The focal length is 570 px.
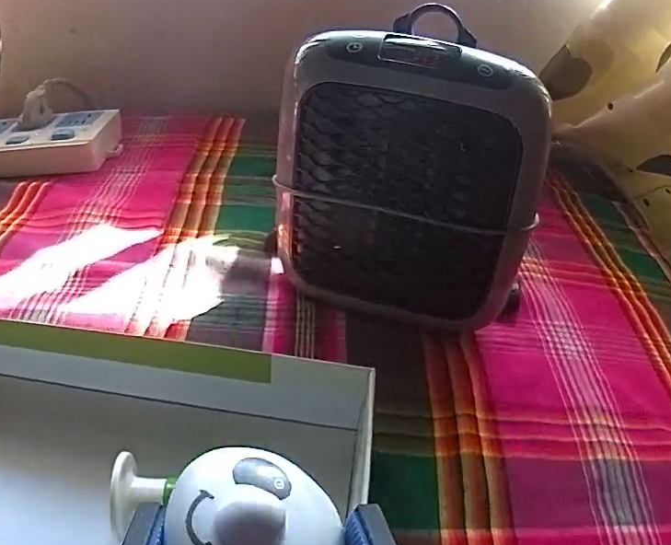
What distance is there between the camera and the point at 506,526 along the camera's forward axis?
19.0 cm

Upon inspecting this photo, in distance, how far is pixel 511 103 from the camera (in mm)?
207

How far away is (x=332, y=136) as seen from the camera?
0.229 meters

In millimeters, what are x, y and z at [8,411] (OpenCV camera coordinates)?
(-135, 54, 203)

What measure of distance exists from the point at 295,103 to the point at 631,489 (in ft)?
0.705

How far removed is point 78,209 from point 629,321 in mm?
347

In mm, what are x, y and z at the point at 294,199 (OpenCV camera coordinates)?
(-18, -32, 247)

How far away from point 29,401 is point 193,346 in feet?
0.265

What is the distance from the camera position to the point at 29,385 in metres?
0.214

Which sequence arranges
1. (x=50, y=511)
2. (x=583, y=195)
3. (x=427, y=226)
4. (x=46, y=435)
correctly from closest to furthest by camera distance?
(x=50, y=511)
(x=46, y=435)
(x=427, y=226)
(x=583, y=195)

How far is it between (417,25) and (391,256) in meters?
0.301

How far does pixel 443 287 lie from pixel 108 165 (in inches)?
10.99

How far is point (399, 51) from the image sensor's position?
0.213 m

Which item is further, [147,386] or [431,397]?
[431,397]

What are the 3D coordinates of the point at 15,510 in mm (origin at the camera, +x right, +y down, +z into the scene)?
(-115, 83, 167)

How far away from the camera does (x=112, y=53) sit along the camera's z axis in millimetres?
484

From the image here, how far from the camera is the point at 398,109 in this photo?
0.217m

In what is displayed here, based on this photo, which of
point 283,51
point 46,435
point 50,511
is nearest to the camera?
point 50,511

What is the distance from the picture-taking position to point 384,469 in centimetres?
20.6

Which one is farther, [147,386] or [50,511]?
[147,386]

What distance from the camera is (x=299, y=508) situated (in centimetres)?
10.3

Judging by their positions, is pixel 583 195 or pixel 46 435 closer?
pixel 46 435

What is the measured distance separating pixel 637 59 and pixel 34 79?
1.797 feet
